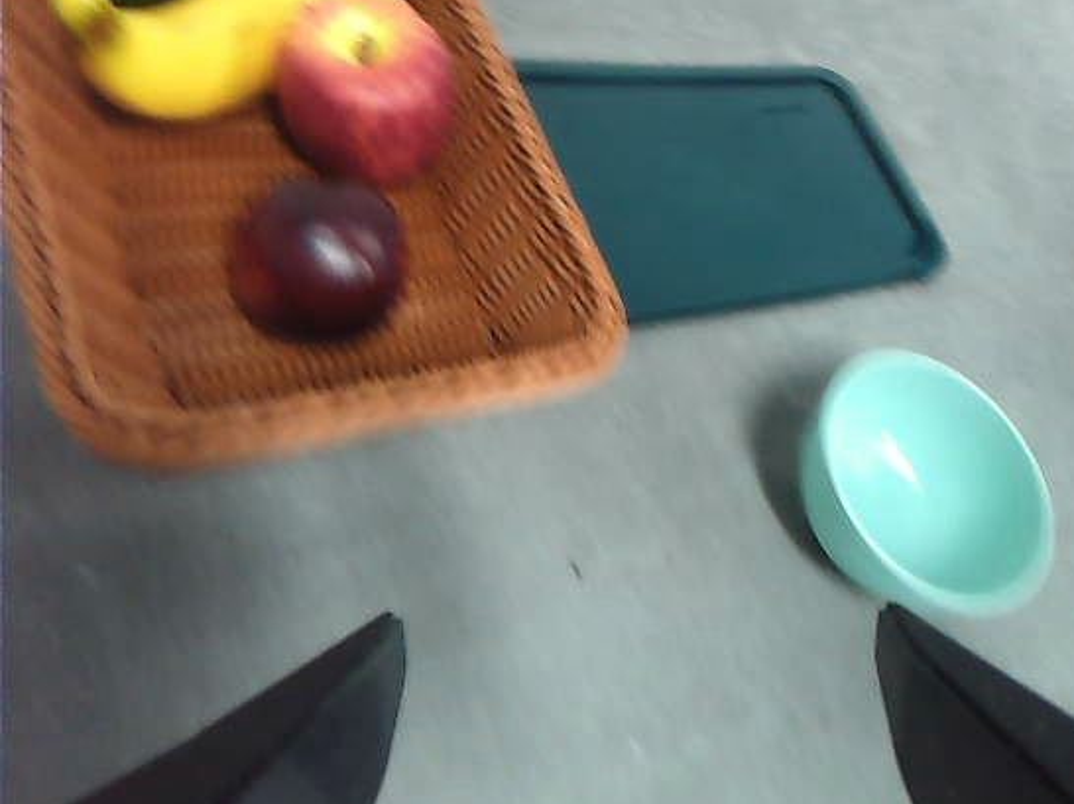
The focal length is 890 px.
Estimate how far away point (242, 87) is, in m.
0.36
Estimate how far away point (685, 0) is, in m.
0.57
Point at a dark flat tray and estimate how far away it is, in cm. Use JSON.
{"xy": [728, 183], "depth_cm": 50.8}
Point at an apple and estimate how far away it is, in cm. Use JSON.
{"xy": [368, 81], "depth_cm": 34.4}
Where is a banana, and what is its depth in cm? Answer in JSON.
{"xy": [207, 36], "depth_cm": 34.6}
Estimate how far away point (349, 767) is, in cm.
10.3
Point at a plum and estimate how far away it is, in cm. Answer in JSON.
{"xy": [317, 254], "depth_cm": 30.6}
